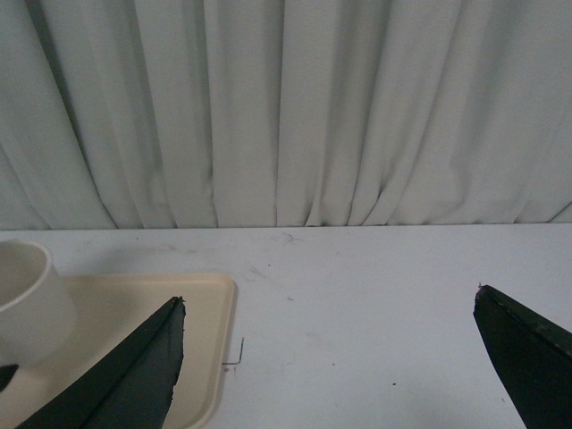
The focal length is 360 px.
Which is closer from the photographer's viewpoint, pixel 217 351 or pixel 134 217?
pixel 217 351

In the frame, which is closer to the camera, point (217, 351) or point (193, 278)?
point (217, 351)

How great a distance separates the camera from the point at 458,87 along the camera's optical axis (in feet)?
1.568

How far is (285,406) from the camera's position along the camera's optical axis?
0.347m

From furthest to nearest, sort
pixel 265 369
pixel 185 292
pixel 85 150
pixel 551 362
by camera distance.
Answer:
pixel 85 150
pixel 185 292
pixel 265 369
pixel 551 362

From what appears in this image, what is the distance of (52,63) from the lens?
1.535 feet

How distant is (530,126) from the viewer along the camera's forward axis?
1.657ft

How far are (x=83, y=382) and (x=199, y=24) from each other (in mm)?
459

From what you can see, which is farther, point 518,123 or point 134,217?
point 134,217

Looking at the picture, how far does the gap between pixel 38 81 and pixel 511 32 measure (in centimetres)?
61.1

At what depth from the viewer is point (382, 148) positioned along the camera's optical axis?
0.520 metres

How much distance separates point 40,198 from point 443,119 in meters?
0.636

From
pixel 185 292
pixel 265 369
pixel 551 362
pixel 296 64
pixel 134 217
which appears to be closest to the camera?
pixel 551 362

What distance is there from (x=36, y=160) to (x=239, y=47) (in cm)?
34.8

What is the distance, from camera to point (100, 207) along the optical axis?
592 mm

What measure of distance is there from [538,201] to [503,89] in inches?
9.12

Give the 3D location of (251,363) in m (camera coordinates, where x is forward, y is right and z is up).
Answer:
(0.389, -0.038, -0.158)

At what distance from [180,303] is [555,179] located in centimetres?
66.5

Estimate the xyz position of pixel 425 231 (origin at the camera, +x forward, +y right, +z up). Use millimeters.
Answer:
(617, 242, -23)

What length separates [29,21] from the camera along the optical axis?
0.429 m

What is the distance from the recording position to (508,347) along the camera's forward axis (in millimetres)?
85

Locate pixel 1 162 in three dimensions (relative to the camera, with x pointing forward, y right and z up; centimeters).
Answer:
(53.0, -42.9, 8.5)

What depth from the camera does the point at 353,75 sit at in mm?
479
